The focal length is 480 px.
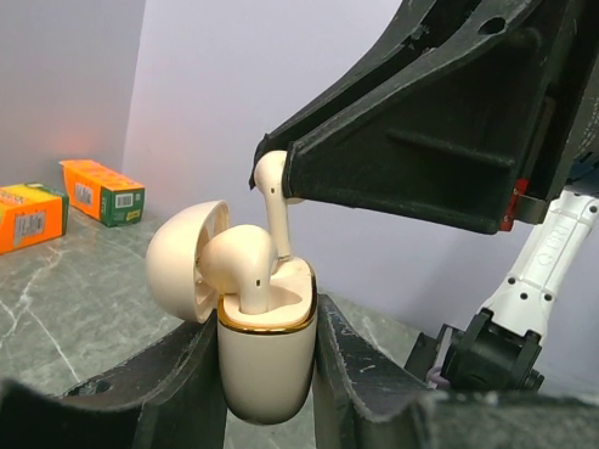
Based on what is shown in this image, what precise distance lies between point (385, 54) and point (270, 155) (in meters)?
0.061

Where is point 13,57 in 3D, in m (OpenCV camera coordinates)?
(-0.440, -0.256, 0.732)

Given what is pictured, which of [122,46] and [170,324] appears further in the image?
[122,46]

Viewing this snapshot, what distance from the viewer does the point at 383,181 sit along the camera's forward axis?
0.148 m

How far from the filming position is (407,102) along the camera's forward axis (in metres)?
0.145

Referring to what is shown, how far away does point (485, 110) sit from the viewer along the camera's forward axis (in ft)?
0.527

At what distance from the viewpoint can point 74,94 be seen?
847mm

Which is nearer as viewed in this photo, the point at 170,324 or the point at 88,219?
the point at 170,324

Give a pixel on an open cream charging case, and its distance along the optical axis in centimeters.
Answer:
(266, 352), 9.5 centimeters

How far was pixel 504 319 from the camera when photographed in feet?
1.497

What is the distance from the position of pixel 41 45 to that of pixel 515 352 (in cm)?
80.5

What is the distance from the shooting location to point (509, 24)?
0.145 meters

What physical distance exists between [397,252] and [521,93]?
0.658m

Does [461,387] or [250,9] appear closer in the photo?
[461,387]

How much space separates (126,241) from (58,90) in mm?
290

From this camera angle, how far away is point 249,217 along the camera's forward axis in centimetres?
90.0

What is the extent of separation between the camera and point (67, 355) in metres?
0.491

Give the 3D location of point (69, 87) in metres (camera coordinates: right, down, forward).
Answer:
(-0.403, -0.240, 0.835)
